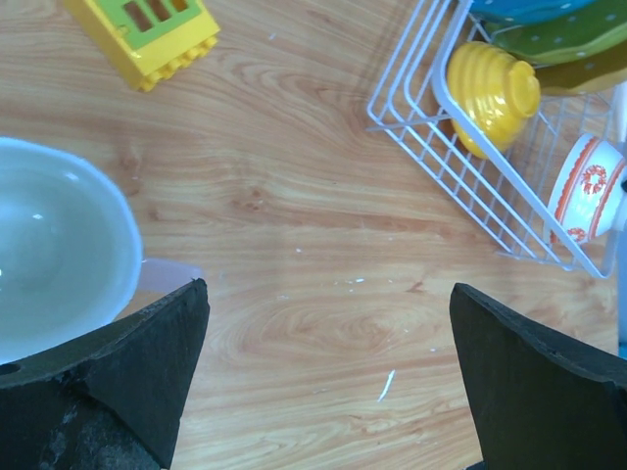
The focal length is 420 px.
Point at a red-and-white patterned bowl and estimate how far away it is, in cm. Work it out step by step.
Location: (592, 206)
Edge pixels: (573, 238), (617, 151)
Apparent size = √((617 − 573)² + (238 − 151)²) = 97 px
True size ≈ 8.6 cm
Distance = focal length × true size / apparent size = 420 × 8.6 / 97 = 37.2 cm
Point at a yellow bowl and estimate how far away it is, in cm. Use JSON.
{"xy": [491, 80], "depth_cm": 41.1}
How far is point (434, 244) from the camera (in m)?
0.448
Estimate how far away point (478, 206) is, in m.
0.495
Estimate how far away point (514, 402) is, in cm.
9.7
